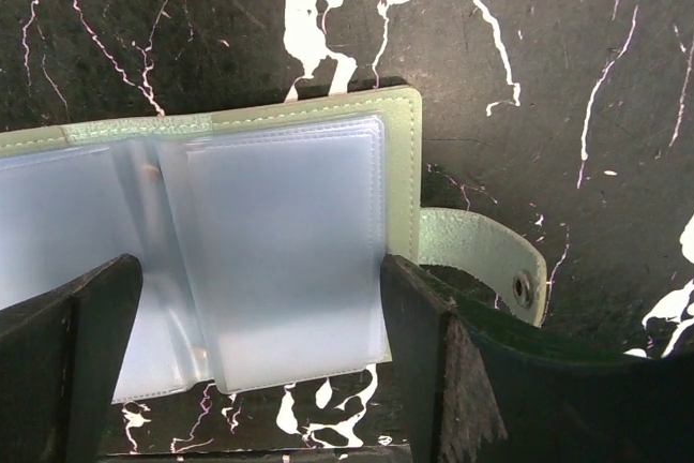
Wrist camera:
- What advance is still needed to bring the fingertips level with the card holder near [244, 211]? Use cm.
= 1.0
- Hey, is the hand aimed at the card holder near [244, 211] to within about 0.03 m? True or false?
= True
